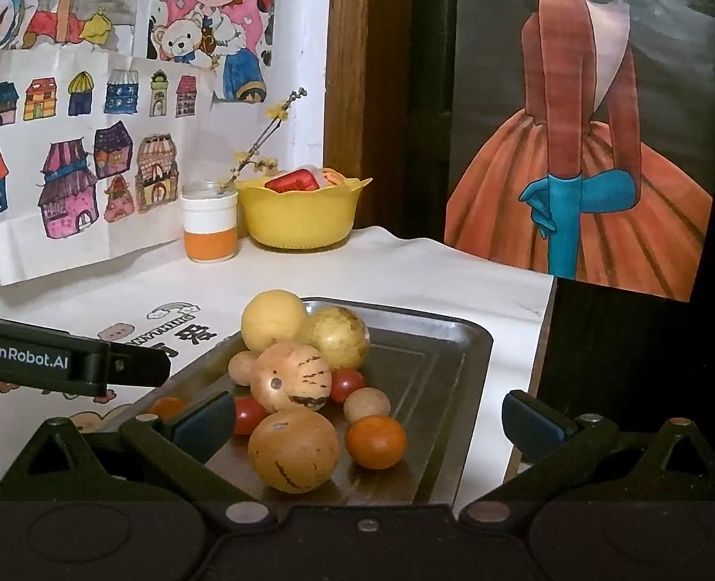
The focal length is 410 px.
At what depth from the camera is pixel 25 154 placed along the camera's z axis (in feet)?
1.041

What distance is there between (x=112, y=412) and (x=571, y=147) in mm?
846

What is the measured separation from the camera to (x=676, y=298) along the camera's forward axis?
0.699 metres

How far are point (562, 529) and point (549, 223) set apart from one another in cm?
84.1

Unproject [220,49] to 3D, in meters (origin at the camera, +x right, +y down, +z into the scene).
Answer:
(-0.210, -0.365, 0.526)

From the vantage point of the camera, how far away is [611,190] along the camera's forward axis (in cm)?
70.2

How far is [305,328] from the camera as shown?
285 mm

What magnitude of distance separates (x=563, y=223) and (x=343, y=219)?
478 mm

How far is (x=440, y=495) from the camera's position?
17.7 centimetres

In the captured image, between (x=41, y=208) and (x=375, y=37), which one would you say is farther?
(x=375, y=37)

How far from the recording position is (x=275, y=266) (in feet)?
1.795

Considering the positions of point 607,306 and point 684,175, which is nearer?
point 684,175

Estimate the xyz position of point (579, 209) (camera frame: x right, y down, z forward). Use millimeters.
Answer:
(449, -166, 744)

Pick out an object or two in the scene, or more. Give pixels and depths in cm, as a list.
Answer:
- yellow bowl (304, 223): 56.4 cm
- small orange (377, 441): 20.4 cm
- big spotted yellow fruit (293, 449): 17.8 cm
- tray (453, 354): 33.3 cm
- cherry tomato (346, 383): 26.1 cm

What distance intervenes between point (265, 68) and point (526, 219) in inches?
23.14

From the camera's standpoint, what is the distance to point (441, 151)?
0.835 meters

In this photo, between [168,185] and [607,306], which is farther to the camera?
[607,306]

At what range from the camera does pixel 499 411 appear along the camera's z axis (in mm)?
263
